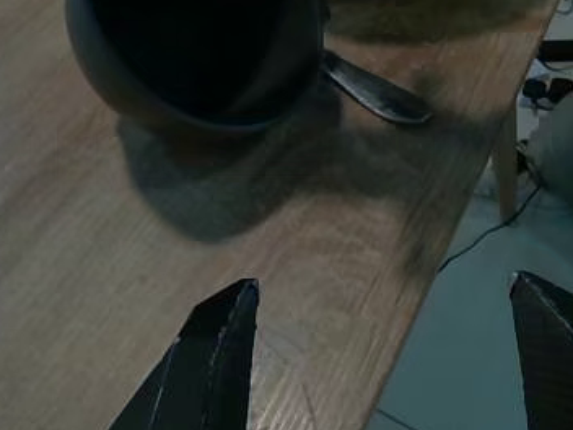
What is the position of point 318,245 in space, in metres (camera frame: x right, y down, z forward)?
(0.011, 0.010, 0.228)

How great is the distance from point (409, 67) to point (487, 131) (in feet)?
0.16

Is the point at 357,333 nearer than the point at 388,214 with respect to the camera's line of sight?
Yes

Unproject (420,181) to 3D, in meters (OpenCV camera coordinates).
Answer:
(0.049, -0.012, 0.241)

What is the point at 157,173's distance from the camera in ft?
0.84

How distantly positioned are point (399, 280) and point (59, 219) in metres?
0.12

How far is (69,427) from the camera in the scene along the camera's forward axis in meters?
0.20

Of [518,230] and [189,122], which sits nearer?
[189,122]

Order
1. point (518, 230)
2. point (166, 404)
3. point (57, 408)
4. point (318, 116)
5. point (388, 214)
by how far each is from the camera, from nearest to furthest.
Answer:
point (166, 404) → point (57, 408) → point (388, 214) → point (318, 116) → point (518, 230)

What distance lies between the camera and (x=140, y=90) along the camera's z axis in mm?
213

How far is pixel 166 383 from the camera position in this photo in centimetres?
8.2

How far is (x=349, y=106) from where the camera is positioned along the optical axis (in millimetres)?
268

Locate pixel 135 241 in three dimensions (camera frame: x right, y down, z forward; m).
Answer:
(-0.052, 0.009, 0.236)

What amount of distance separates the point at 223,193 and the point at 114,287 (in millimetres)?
52

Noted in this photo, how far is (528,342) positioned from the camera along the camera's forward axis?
10.3cm

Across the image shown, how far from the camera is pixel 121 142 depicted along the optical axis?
10.56 inches

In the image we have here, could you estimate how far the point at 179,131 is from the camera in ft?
0.76

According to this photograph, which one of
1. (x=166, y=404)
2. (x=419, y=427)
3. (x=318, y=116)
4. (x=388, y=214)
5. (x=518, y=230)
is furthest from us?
(x=518, y=230)

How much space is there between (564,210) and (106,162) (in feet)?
3.19

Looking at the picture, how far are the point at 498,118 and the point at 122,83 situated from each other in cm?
14.0

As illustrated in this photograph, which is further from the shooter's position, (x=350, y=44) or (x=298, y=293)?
(x=350, y=44)

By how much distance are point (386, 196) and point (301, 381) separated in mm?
75

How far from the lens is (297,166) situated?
0.827 ft
